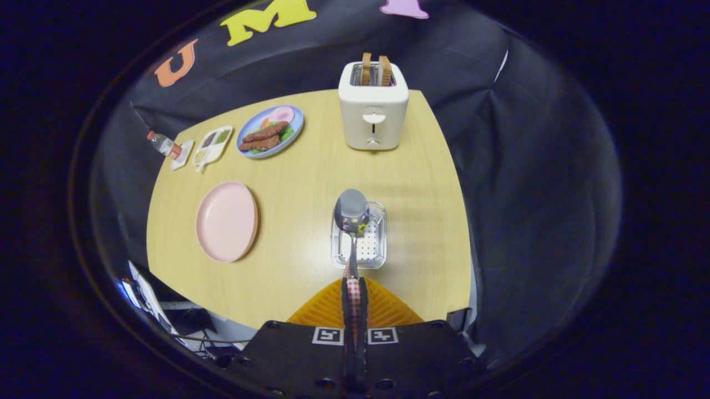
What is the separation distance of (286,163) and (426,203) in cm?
33.4

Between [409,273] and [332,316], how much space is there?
0.257 meters

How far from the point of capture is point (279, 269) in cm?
30.9

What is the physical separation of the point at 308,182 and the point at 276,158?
127mm

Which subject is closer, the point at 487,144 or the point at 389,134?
the point at 389,134

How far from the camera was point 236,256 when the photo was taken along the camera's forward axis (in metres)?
0.295

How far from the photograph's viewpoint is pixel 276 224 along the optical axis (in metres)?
0.341

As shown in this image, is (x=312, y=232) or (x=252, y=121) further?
(x=252, y=121)

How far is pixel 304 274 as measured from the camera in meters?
0.308

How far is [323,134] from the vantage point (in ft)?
1.377

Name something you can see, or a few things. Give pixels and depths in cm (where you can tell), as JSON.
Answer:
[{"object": "pink plate", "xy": [227, 220], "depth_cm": 33.5}, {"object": "wooden table", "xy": [410, 182], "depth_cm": 36.6}, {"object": "little bottle", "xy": [162, 142]}, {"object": "white toaster", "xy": [372, 108], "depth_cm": 26.3}, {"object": "blue plate", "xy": [270, 132], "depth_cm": 38.2}, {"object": "spoon", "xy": [351, 221], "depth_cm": 17.4}]

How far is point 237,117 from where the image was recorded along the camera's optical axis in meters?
0.471

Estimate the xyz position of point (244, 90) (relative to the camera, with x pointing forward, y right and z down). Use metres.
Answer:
(0.473, -0.492, -0.556)

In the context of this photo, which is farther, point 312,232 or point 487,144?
point 487,144

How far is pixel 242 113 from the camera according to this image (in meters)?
0.475

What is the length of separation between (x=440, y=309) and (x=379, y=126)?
0.430 metres

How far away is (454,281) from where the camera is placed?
28.9cm

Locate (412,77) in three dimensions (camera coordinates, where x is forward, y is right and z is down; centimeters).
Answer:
(51.8, 21.2, -58.8)
